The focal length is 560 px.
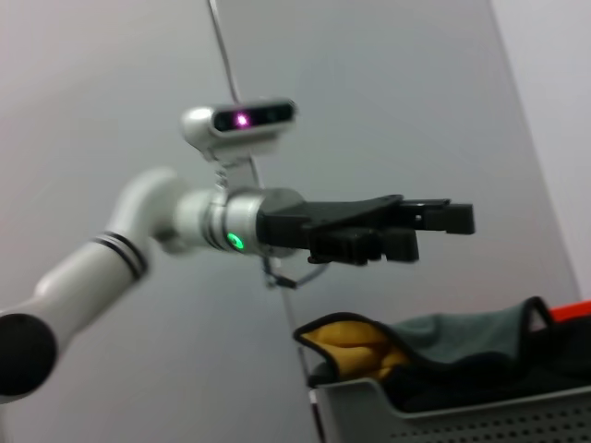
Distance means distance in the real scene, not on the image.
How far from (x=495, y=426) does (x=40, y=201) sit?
1.789 feet

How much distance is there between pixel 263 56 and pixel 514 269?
1.430 ft

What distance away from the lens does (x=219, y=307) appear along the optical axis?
2.168 ft

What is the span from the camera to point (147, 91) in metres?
0.698

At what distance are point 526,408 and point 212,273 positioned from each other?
0.374 meters

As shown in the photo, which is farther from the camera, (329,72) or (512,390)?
(329,72)

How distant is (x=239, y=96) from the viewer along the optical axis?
2.358ft

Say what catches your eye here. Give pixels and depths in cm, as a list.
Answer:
- towel [355,346]: 53.1 cm
- storage box [462,406]: 44.8 cm

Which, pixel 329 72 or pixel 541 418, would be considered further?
pixel 329 72

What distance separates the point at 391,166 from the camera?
2.425 ft

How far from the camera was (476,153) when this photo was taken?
2.512 ft

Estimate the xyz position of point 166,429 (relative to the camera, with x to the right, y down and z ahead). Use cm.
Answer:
(-15.0, 23.0, 62.6)

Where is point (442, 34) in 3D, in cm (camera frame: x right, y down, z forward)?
(19.7, -26.3, 78.6)

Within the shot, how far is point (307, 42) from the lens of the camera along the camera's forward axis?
746 mm

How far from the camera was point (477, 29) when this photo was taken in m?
0.797

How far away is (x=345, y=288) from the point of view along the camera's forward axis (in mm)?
697

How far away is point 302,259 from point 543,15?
0.448m
